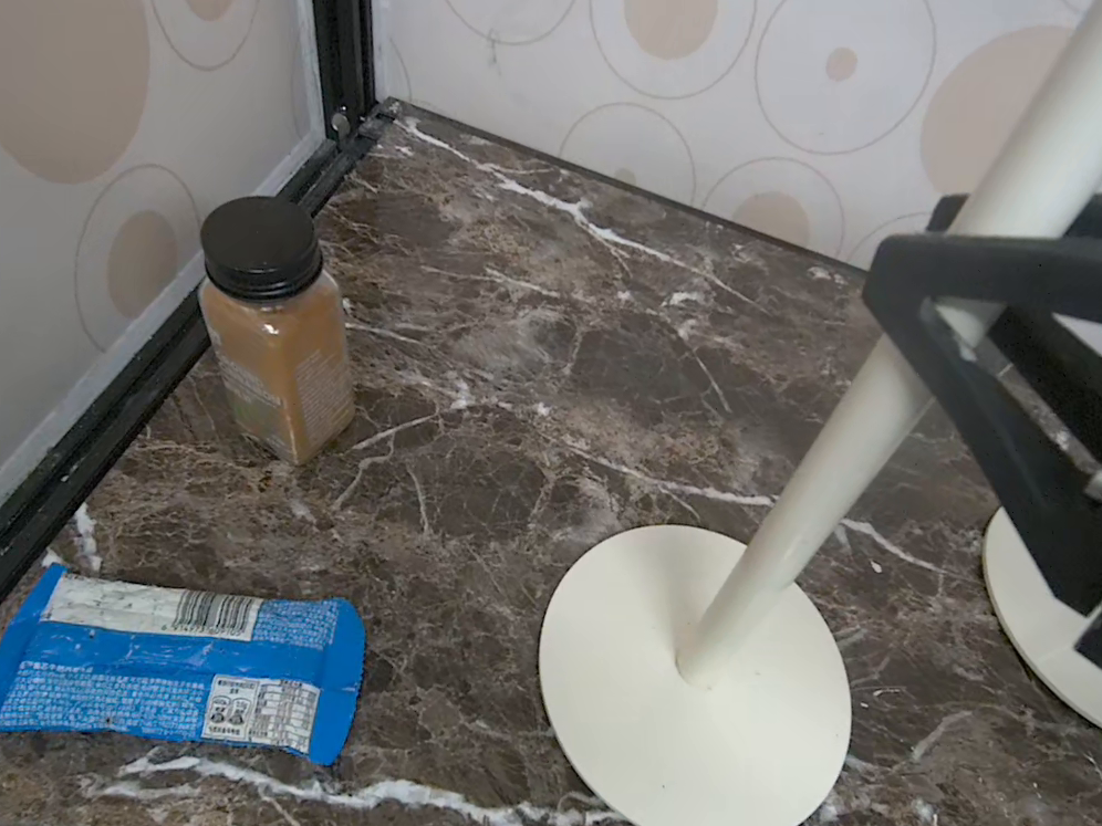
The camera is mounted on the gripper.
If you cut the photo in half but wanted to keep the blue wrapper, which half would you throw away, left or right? right
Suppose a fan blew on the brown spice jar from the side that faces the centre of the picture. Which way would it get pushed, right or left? left
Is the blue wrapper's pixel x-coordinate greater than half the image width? no
